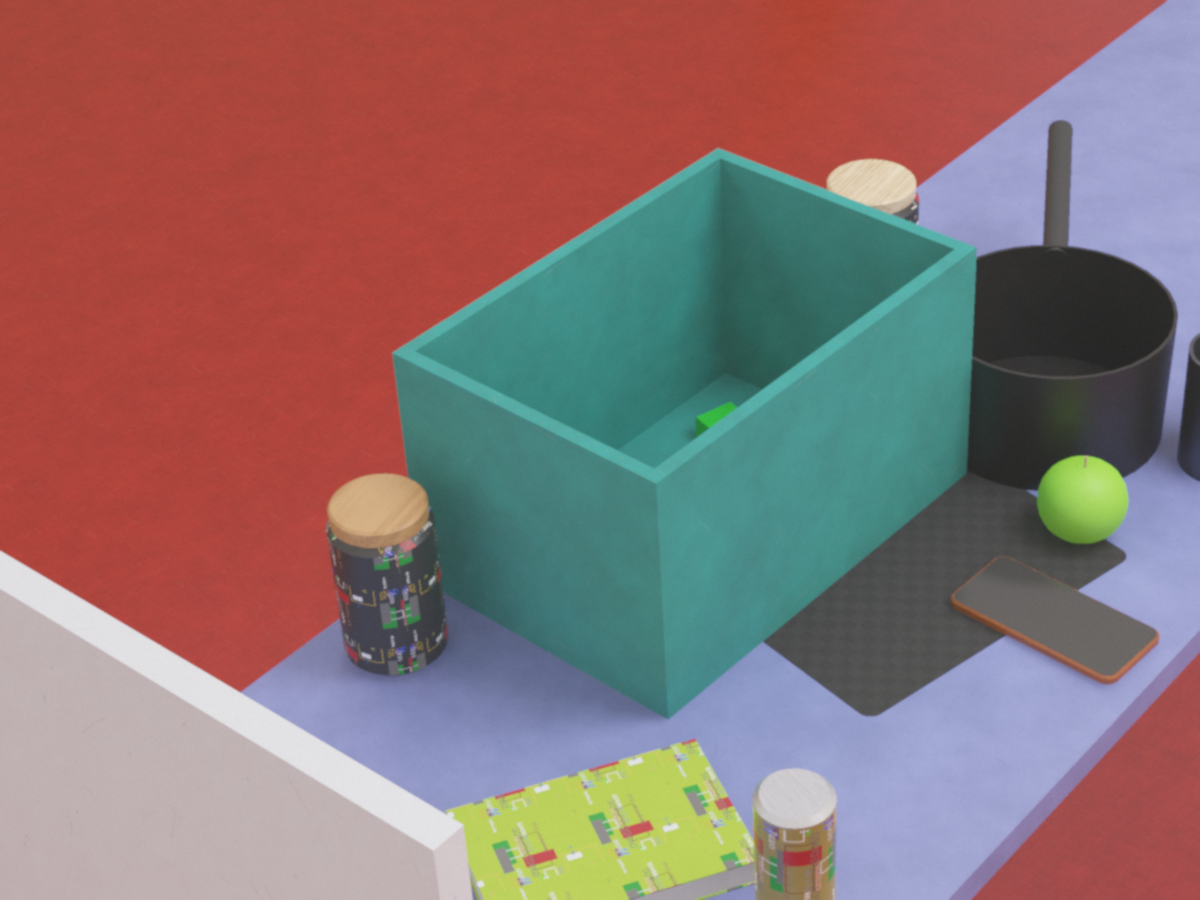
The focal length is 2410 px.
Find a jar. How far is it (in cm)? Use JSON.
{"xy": [387, 574], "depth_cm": 177.1}
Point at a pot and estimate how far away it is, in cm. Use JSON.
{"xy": [1065, 335], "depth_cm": 210.6}
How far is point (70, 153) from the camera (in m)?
4.32
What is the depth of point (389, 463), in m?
3.52
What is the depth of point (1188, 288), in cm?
220.4
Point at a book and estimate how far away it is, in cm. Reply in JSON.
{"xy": [611, 834], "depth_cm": 166.1}
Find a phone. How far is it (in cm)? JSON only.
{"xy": [1055, 620], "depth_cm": 183.4}
